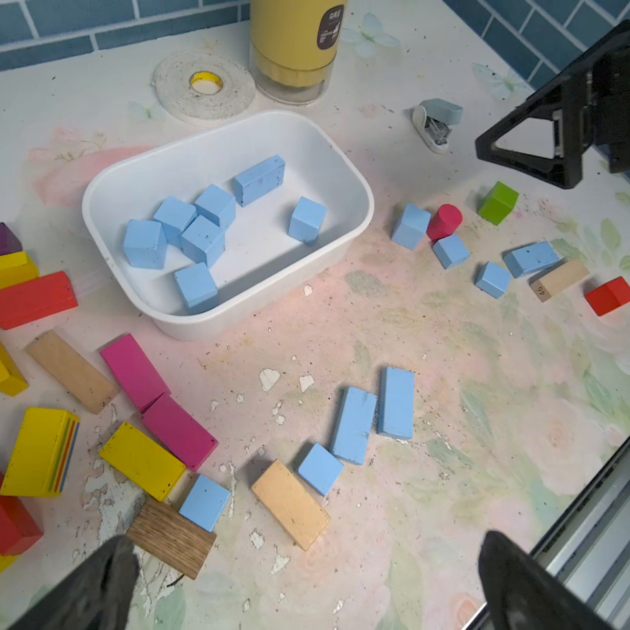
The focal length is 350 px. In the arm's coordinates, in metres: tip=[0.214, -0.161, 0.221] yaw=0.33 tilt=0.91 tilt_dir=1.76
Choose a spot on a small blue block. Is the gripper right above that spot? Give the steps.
Small blue block: pixel (322, 469)
Where the gripper would land: (258, 518)
Offset right in the picture ≈ 0.050 m
Offset up in the picture ≈ 0.034 m
Picture right, in the arm's axes = (cos(yaw), sin(yaw)) = (cos(0.33), sin(0.33)) = (0.946, 0.324)
Picture up, in the arm's axes = (-sin(yaw), cos(yaw)) = (-0.324, 0.946)
Move = offset right · picture right + offset up · picture up = 0.050 · (0.946, 0.324) + 0.034 · (-0.324, 0.946) = (0.036, 0.048) m
New position = tip + move = (0.214, -0.161) + (0.036, 0.048) = (0.250, -0.113) m
Length of the move = √(0.036² + 0.048²) = 0.060 m
Lined up (within 0.02 m)? 0.060 ≥ 0.02, so no
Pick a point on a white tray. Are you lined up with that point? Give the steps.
White tray: pixel (265, 263)
Where the gripper would land: (258, 518)
Offset right in the picture ≈ -0.005 m
Offset up in the picture ≈ 0.224 m
Picture right, in the arm's axes = (cos(yaw), sin(yaw)) = (cos(0.33), sin(0.33)) = (0.946, 0.324)
Picture up, in the arm's axes = (-sin(yaw), cos(yaw)) = (-0.324, 0.946)
Move = offset right · picture right + offset up · picture up = -0.005 · (0.946, 0.324) + 0.224 · (-0.324, 0.946) = (-0.077, 0.210) m
New position = tip + move = (0.214, -0.161) + (-0.077, 0.210) = (0.137, 0.049) m
Length of the move = √((-0.077)² + 0.210²) = 0.224 m
Lined up (within 0.02 m)? 0.224 ≥ 0.02, so no
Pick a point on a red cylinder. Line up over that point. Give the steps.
Red cylinder: pixel (448, 219)
Where the gripper would land: (258, 518)
Offset right in the picture ≈ 0.197 m
Offset up in the picture ≈ 0.285 m
Picture right, in the arm's axes = (cos(yaw), sin(yaw)) = (cos(0.33), sin(0.33)) = (0.946, 0.324)
Picture up, in the arm's axes = (-sin(yaw), cos(yaw)) = (-0.324, 0.946)
Move = offset right · picture right + offset up · picture up = 0.197 · (0.946, 0.324) + 0.285 · (-0.324, 0.946) = (0.094, 0.333) m
New position = tip + move = (0.214, -0.161) + (0.094, 0.333) = (0.308, 0.172) m
Length of the move = √(0.094² + 0.333²) = 0.346 m
Lined up before moving (within 0.02 m)? 0.346 ≥ 0.02, so no
